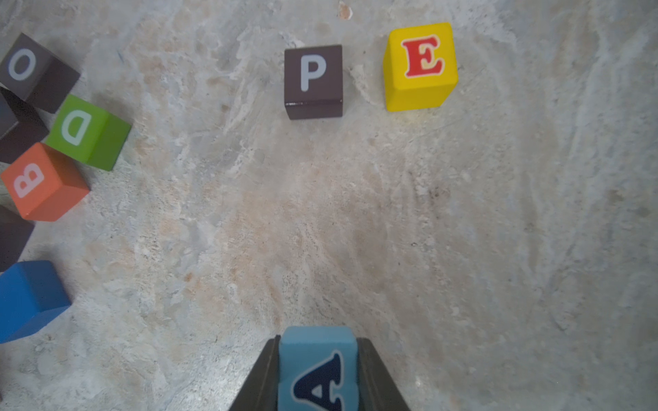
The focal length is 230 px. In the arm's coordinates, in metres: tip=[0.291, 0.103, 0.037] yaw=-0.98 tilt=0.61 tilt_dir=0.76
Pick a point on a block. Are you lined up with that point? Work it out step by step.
Block: at (320, 384)
Where the gripper would land if it went straight down: (320, 349)
Gap right in the image ≈ 0.002 m
Gap up in the image ≈ -0.006 m
Image right, in the arm's axes = (cos(yaw), sin(yaw)) = (cos(-0.98), sin(-0.98)) = (0.557, -0.830)
Image up, in the arm's axes = (-sin(yaw), cos(yaw)) = (0.830, 0.557)
Move = gap right * image right + gap up * image up = 0.002 * (0.557, -0.830) + (-0.006) * (0.830, 0.557) = (-0.004, -0.005) m
Target = tip + move = (0.291, 0.103) + (-0.004, -0.005) = (0.287, 0.098) m
Length of the move = sqrt((-0.004)^2 + (-0.005)^2) = 0.006 m
Lined up (within 0.02 m)? 0.006 < 0.02, so yes
